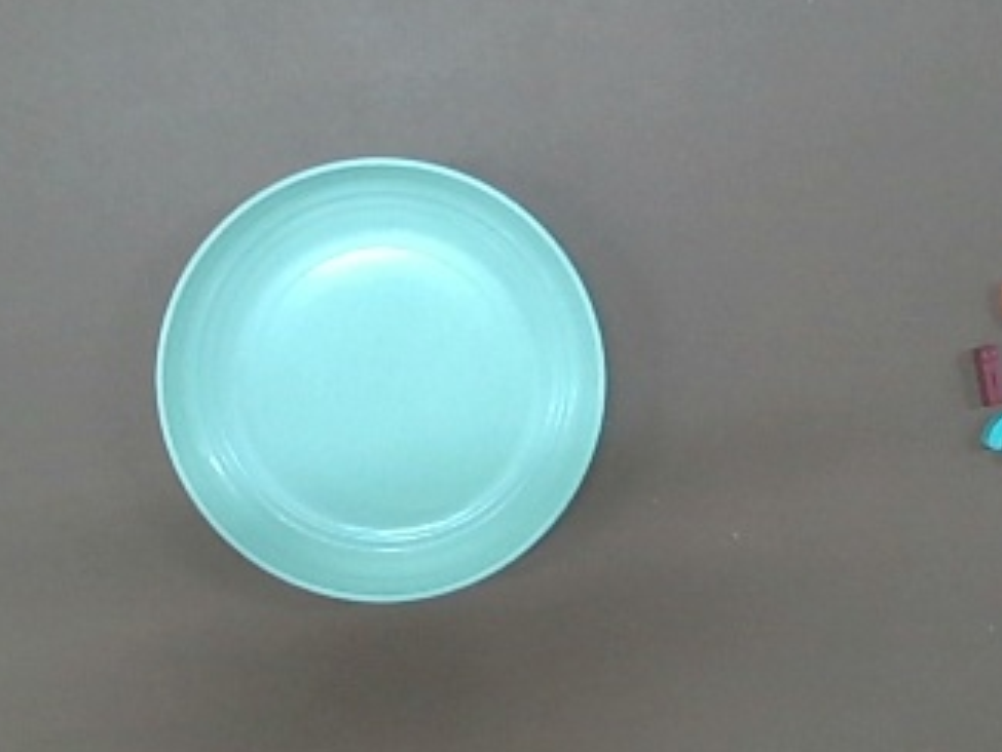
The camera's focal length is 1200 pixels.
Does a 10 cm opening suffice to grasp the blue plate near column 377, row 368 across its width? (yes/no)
no
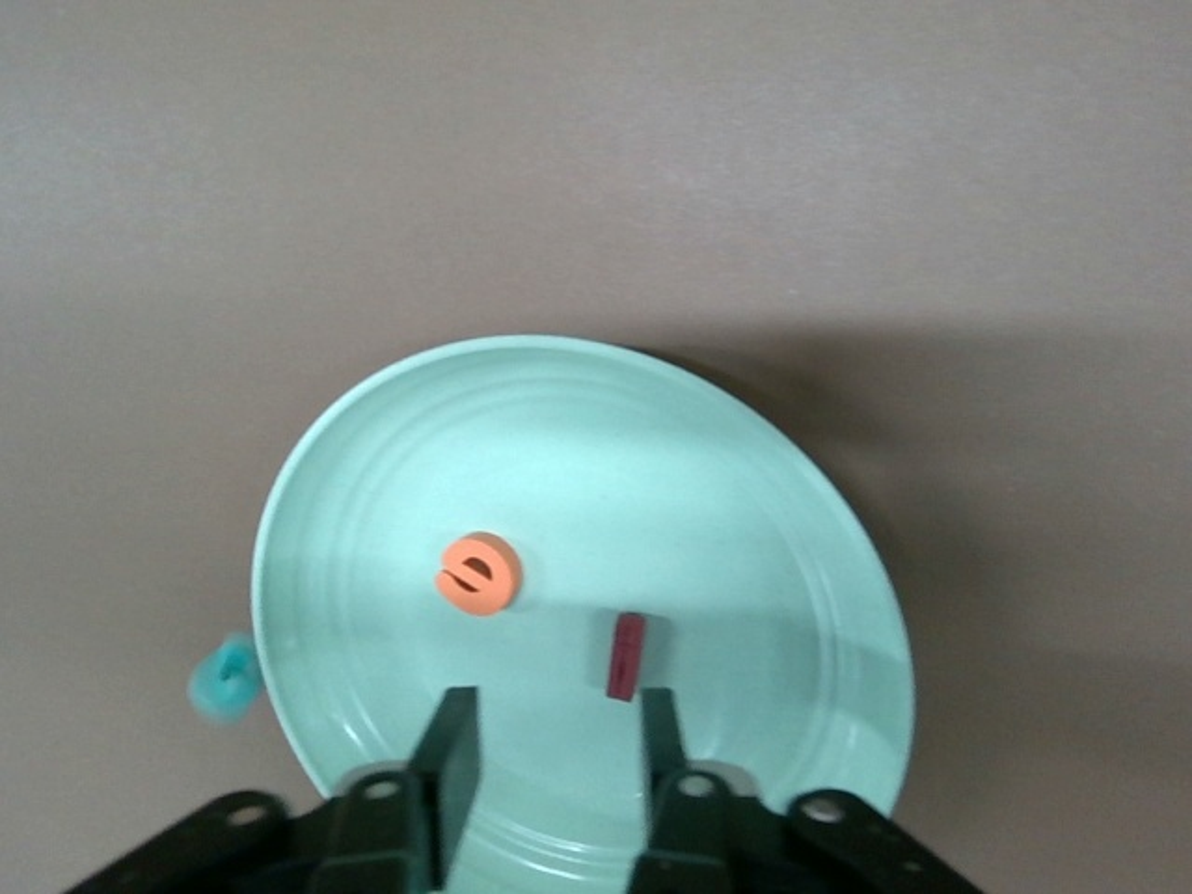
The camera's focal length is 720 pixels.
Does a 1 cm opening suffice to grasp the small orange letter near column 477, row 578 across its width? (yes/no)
no
